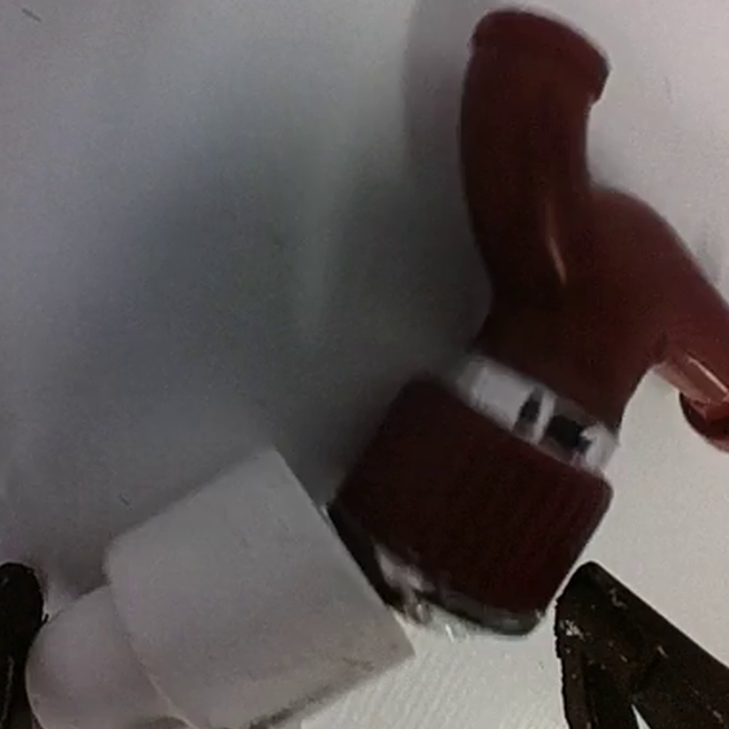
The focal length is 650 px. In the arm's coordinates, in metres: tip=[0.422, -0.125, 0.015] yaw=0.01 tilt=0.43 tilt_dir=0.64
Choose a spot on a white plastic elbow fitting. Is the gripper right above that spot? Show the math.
White plastic elbow fitting: pixel (238, 609)
Where the gripper would land: (309, 601)
Gap right in the image ≈ -0.015 m
Gap up in the image ≈ 0.014 m
Image right, in the arm's axes = (cos(yaw), sin(yaw)) = (cos(0.01), sin(0.01)) = (1.000, 0.010)
Image up, in the arm's axes = (-sin(yaw), cos(yaw)) = (-0.010, 1.000)
Move = gap right · image right + gap up · image up = -0.015 · (1.000, 0.010) + 0.014 · (-0.010, 1.000) = (-0.015, 0.014) m
New position = tip + move = (0.422, -0.125) + (-0.015, 0.014) = (0.407, -0.111) m
Distance to move = √((-0.015)² + 0.014²) = 0.021 m
Lined up (within 0.02 m)? 0.021 ≥ 0.02, so no
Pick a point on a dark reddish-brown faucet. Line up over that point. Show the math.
Dark reddish-brown faucet: pixel (573, 303)
Where the gripper would land: (309, 601)
Gap right in the image ≈ 0.037 m
Gap up in the image ≈ 0.047 m
Image right, in the arm's axes = (cos(yaw), sin(yaw)) = (cos(0.01), sin(0.01)) = (1.000, 0.010)
Image up, in the arm's axes = (-sin(yaw), cos(yaw)) = (-0.010, 1.000)
Move = gap right · image right + gap up · image up = 0.037 · (1.000, 0.010) + 0.047 · (-0.010, 1.000) = (0.037, 0.047) m
New position = tip + move = (0.422, -0.125) + (0.037, 0.047) = (0.459, -0.078) m
Distance to move = √(0.037² + 0.047²) = 0.060 m
Already lined up (within 0.02 m)? 0.060 ≥ 0.02, so no
